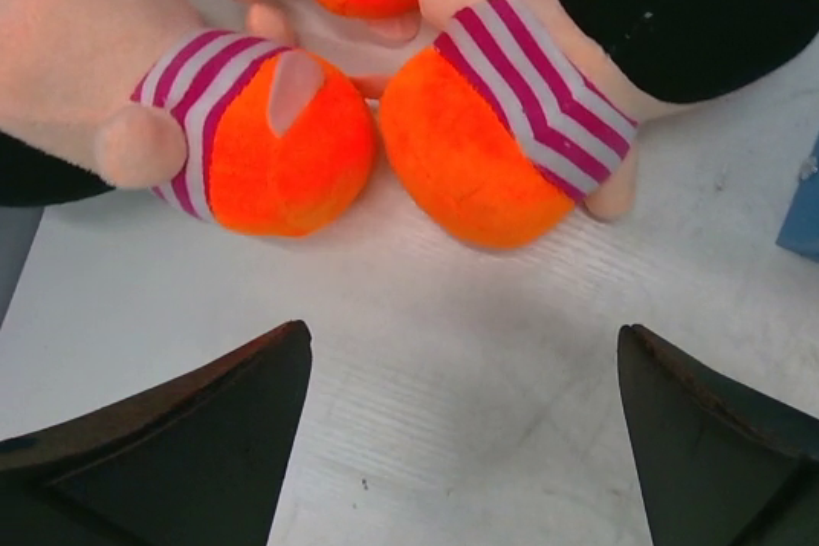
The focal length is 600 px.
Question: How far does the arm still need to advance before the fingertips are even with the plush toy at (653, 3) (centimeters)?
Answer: about 10.2 cm

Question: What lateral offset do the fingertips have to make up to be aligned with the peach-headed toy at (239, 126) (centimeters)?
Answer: left by 7.5 cm

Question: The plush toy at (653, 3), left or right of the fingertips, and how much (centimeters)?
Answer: right by 5.6 cm

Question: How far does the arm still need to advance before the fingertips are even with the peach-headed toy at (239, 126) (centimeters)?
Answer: about 7.3 cm

